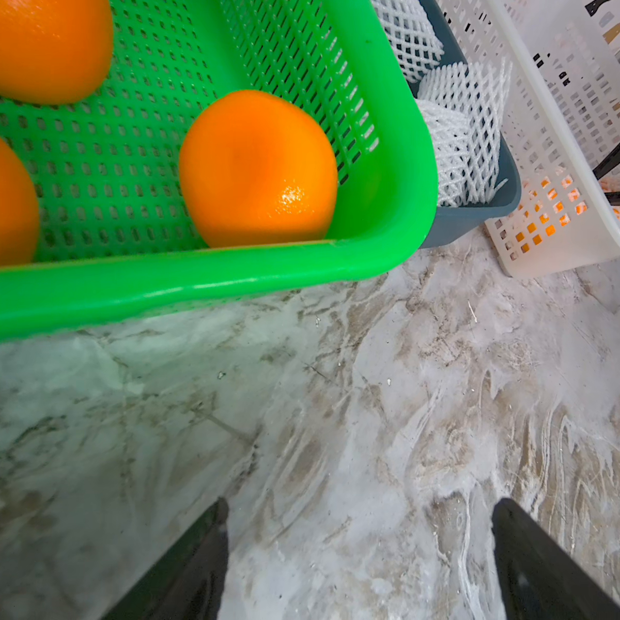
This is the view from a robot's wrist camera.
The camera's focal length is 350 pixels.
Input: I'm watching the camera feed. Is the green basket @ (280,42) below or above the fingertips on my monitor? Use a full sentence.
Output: In the picture, the green basket @ (280,42) is above the fingertips.
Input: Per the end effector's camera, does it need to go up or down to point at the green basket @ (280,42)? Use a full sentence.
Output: For the fingers to point right at the green basket, the wrist-cam view says move up.
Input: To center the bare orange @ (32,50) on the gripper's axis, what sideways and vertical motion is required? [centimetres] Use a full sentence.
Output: Aligning the claw with the bare orange @ (32,50) in the gripper's frame takes 12.7 cm to the left and 11.6 cm up.
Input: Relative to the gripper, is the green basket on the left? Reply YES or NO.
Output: YES
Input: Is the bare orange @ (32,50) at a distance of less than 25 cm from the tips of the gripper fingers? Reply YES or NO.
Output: YES
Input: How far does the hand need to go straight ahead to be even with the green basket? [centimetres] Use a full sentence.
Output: To be level with the green basket, the gripper must still advance 17.9 cm.
